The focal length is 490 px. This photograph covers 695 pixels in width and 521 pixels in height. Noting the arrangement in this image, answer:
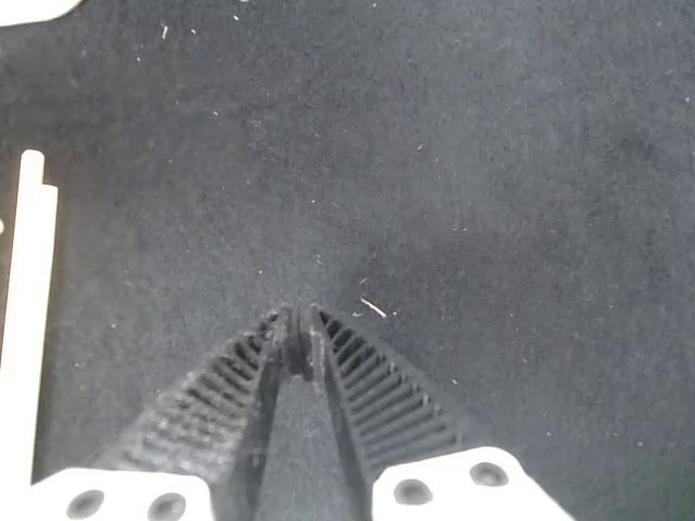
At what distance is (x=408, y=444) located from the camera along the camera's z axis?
86 mm

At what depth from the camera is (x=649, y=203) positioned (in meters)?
0.146

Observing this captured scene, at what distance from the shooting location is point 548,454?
0.475ft

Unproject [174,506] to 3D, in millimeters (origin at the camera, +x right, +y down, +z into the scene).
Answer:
(-25, 37, 73)

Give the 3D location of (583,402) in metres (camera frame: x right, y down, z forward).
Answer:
(0.071, 0.044, 0.145)

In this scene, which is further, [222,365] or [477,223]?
[477,223]

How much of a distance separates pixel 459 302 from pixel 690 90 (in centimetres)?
9.3

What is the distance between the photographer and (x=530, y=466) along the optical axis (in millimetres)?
145

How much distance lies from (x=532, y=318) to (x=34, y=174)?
157mm

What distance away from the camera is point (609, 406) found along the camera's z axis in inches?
5.70

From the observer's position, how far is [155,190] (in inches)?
5.93

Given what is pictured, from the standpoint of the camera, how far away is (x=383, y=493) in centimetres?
7.4

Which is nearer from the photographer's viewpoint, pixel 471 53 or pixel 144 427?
pixel 144 427

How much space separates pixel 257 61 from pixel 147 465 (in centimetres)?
11.7

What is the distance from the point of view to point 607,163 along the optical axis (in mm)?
147

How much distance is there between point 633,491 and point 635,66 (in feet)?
0.411

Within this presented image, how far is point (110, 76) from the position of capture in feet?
0.499

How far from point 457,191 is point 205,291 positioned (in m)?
0.082

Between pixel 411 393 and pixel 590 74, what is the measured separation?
0.369ft

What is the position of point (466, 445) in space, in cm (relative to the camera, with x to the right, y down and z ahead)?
(2.1, 3.3, 8.4)

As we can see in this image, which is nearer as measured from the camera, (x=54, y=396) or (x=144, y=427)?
(x=144, y=427)
